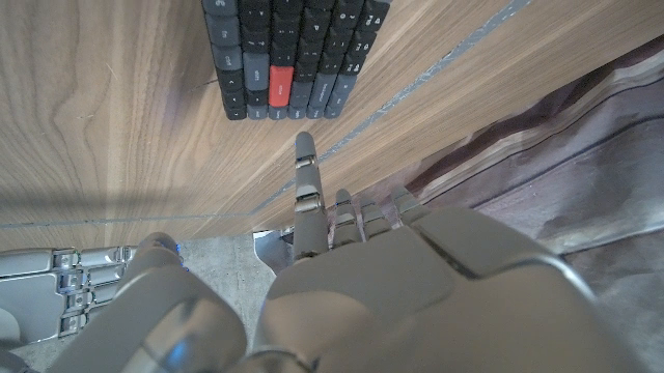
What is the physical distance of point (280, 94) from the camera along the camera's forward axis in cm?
19.7

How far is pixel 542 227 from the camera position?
376 millimetres

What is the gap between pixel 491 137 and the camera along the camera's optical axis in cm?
42.3

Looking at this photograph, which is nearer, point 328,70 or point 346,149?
point 328,70

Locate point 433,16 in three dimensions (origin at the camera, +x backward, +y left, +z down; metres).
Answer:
(-0.188, -0.086, -0.131)

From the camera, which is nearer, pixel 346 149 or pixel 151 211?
pixel 346 149

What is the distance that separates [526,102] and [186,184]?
55.8 cm

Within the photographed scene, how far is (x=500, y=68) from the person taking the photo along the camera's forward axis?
0.911ft

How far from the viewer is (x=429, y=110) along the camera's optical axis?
0.328 metres

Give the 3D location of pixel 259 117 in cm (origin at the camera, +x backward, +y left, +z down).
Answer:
(-22.0, 6.3, -6.5)

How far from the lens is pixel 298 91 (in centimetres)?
19.8

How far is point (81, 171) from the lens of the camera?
263mm

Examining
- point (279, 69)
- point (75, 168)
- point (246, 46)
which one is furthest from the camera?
point (75, 168)

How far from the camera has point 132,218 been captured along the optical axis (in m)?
0.425

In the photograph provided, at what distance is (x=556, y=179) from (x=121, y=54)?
1.757 ft

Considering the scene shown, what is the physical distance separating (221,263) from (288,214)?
0.274 metres

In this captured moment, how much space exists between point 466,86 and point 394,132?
10.6cm

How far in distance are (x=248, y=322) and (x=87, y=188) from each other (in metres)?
0.589

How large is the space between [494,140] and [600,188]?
0.480 ft

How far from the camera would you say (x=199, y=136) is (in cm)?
25.7

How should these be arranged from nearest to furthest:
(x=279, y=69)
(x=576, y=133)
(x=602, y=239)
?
(x=279, y=69), (x=602, y=239), (x=576, y=133)

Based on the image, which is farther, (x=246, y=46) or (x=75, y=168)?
(x=75, y=168)

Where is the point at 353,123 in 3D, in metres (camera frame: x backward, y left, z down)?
(-0.309, -0.035, -0.083)
